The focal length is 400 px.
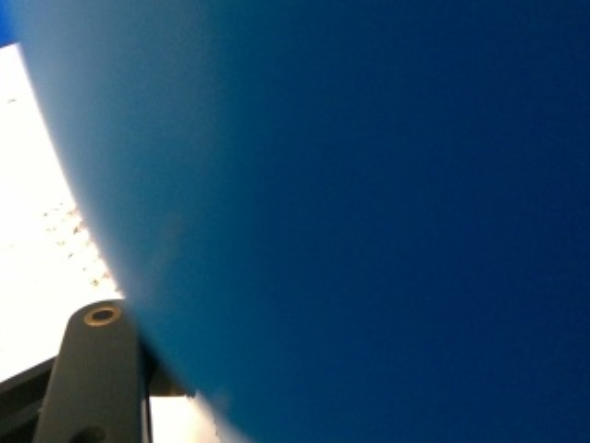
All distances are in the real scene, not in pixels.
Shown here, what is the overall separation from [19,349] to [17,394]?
0.327ft

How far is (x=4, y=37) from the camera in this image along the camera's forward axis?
0.303 m

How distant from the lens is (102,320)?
8.9cm

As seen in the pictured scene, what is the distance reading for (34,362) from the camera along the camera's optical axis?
150mm

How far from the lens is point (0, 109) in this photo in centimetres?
25.4

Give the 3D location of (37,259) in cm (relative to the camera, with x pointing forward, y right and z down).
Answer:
(18.0, -12.1, 1.8)

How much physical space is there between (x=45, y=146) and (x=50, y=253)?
0.085 metres

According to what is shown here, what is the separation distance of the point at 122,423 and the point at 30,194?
0.193m

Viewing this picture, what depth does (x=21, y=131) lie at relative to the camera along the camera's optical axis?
24.0cm

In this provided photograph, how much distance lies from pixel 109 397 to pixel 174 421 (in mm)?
86

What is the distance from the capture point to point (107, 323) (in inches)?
3.34

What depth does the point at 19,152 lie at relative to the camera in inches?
8.97

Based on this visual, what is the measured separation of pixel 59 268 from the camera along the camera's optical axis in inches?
7.00

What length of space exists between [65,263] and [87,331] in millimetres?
117

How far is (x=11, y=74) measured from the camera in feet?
0.922

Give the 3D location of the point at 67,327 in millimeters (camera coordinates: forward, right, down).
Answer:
(81, -48, 22)

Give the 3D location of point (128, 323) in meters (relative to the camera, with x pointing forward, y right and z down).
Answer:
(0.086, -0.037, 0.022)
